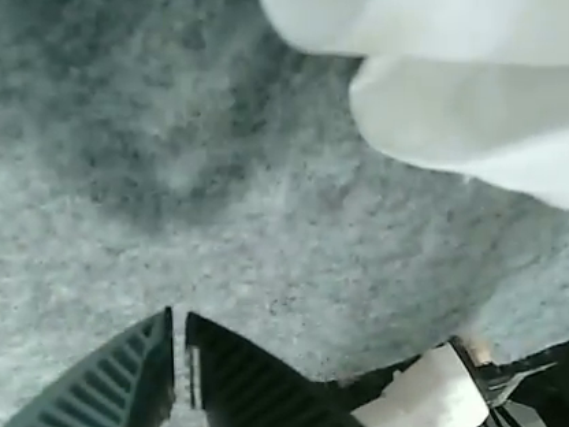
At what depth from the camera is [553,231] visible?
18.8 cm

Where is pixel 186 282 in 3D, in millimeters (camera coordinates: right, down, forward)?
(-24, 17, 148)

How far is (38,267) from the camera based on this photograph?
12.8 cm

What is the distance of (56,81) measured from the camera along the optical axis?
0.327 ft

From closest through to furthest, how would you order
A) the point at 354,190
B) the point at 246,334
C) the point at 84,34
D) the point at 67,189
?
the point at 84,34, the point at 67,189, the point at 354,190, the point at 246,334

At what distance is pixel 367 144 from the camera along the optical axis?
13.4 cm

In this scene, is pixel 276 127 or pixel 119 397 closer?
pixel 119 397

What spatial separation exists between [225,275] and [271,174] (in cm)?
3.3

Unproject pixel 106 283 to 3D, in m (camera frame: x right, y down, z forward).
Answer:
(-0.041, 0.016, 0.139)

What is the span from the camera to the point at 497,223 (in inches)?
6.82

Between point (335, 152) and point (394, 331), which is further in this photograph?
point (394, 331)

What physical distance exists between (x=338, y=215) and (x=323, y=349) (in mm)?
61

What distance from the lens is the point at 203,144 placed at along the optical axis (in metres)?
0.119

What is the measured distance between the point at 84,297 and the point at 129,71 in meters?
0.060

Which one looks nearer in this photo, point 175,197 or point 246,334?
point 175,197

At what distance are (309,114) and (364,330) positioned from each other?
0.300 feet

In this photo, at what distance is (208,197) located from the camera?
130 millimetres

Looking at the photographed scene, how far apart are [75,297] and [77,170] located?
39 mm

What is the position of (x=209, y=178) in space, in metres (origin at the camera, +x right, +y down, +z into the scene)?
(-0.015, -0.007, 0.126)

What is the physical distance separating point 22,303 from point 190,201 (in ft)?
0.149

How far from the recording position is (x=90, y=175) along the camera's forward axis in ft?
0.380

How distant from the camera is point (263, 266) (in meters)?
0.153

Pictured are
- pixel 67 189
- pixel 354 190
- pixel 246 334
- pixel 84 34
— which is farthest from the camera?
pixel 246 334
